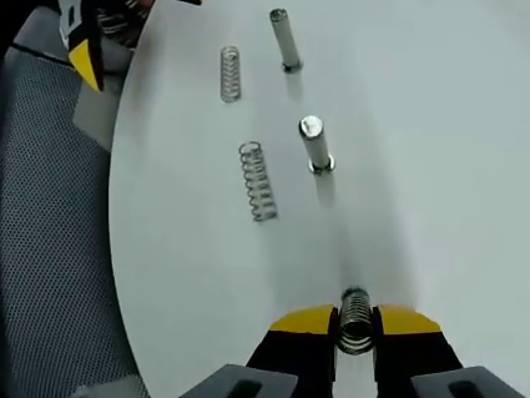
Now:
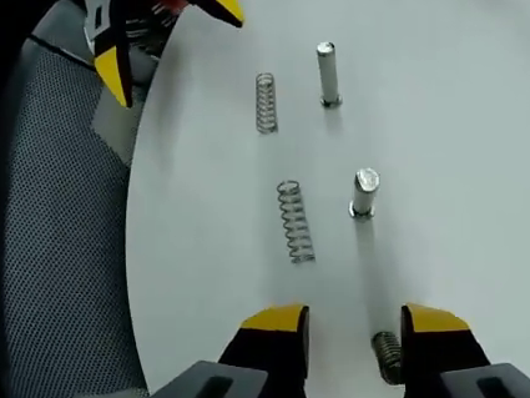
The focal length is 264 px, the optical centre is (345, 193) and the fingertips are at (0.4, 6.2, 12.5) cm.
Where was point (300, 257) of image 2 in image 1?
[262, 214]
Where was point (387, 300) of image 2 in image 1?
[354, 255]
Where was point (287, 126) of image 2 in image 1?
[250, 93]
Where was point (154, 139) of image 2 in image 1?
[131, 122]
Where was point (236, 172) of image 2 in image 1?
[203, 141]
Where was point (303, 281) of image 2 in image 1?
[267, 239]
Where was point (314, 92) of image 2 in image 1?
[276, 59]
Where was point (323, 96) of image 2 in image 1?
[284, 62]
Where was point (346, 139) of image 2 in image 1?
[308, 101]
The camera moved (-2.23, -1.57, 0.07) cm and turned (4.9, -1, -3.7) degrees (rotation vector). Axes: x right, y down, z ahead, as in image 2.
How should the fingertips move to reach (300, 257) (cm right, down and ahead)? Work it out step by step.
Same point in image 1: (262, 214)
Lens distortion: small
Corrected for the turn = (262, 214) rotated by (-4.9, 1, 3.7) degrees = (264, 231)
Parallax in x = 264 - 300 = -36 px
Pixels from centre = 264 - 345 = -81 px
Depth = (focal length × move right - pixels from centre × move ahead) / parallax = (264 × (-2.23) - (-81) × 0.07) / (-36) = (-588.72 - (-5.67)) / (-36) = -583.05 / (-36) = 16.2 cm
Right of the camera ≈ -2.9 cm
Down from the camera ≈ 4.0 cm
Offset = (right, down, depth) - fingertips = (-2.9, 4.0, 16.2) - (0.4, 6.2, 12.5) = (-3.3, -2.2, 3.7) cm
Between the fingers? no
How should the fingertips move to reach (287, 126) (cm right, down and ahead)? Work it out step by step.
Same point in image 1: (250, 93)
Lens distortion: too large to triangulate
Estimated depth ≈ 19.7 cm
Right of the camera ≈ -4.5 cm
Down from the camera ≈ -5.2 cm
Offset = (right, down, depth) - fingertips = (-4.5, -5.2, 19.7) - (0.4, 6.2, 12.5) = (-4.9, -11.4, 7.2) cm
Between the fingers? no
